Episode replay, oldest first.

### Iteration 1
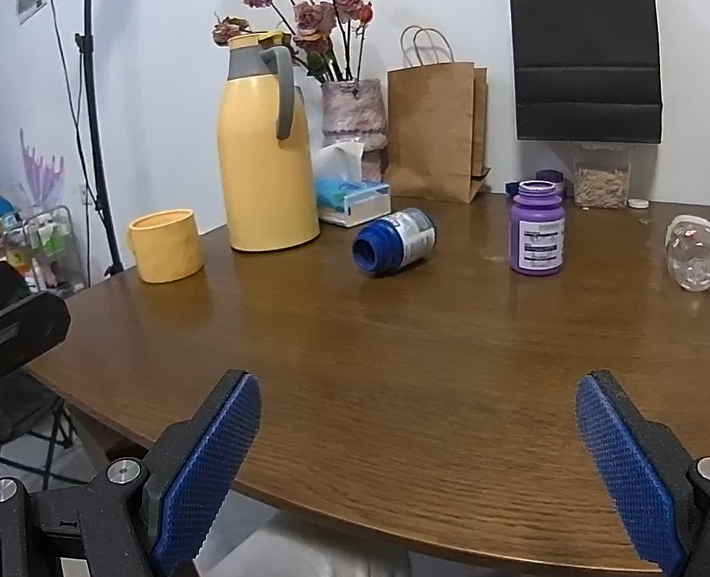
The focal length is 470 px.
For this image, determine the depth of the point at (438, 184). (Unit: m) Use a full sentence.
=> From the viewpoint of this photo, the point at (438, 184) is 0.852 metres away.

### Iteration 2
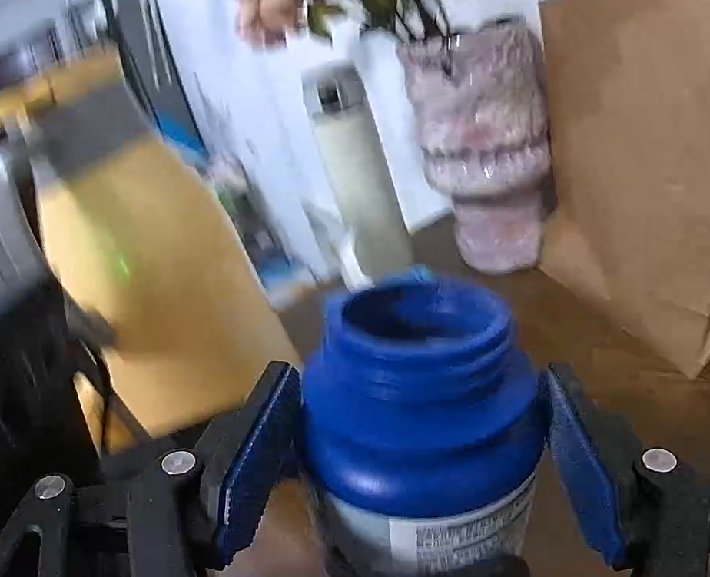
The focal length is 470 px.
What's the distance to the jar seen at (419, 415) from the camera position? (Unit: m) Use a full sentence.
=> From the lens, the jar seen at (419, 415) is about 0.091 metres away.
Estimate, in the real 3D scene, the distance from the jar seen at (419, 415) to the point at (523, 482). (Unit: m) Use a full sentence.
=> The vector from the jar seen at (419, 415) to the point at (523, 482) has a length of 0.032 metres.
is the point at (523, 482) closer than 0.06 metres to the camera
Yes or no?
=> No

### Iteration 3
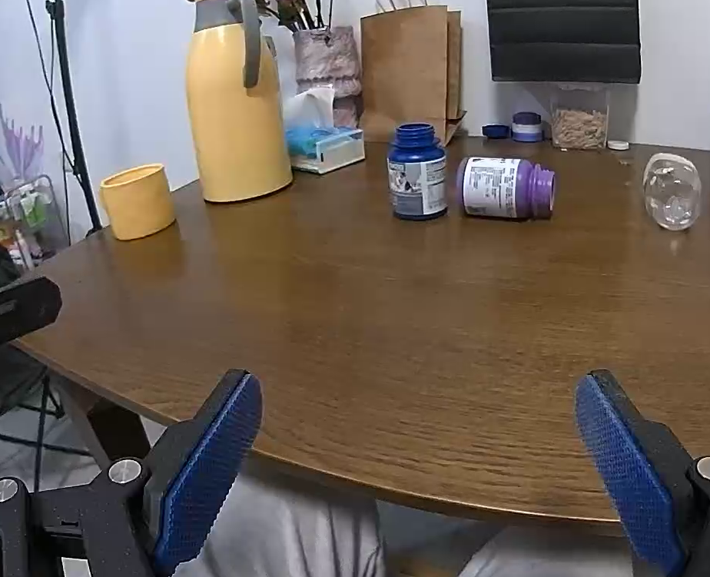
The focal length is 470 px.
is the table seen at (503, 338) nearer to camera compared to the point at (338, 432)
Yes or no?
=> No
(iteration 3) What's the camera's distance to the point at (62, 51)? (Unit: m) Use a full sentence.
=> Measured from the camera, the point at (62, 51) is 0.840 metres away.
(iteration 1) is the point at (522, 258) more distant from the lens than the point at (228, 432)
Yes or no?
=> Yes
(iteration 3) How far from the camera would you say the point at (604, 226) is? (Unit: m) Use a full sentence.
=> The z-distance from the camera to the point at (604, 226) is 0.435 metres.
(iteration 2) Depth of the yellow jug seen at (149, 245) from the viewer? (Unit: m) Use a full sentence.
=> Measured from the camera, the yellow jug seen at (149, 245) is 0.244 metres away.
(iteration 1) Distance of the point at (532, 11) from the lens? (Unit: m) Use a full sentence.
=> In camera coordinates, the point at (532, 11) has a depth of 0.637 metres.
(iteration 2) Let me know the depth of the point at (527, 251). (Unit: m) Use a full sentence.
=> Looking through the camera, the point at (527, 251) is about 0.436 metres away.
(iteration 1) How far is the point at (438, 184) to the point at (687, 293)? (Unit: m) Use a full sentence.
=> Measured in 3D, the distance from the point at (438, 184) to the point at (687, 293) is 0.526 metres.
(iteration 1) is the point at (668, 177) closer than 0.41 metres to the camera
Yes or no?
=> No
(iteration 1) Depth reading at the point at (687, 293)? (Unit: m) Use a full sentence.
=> In camera coordinates, the point at (687, 293) has a depth of 0.408 metres.
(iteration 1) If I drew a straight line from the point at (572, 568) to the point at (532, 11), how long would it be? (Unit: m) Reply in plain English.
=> Straight-line distance, the point at (572, 568) to the point at (532, 11): 0.769 metres.
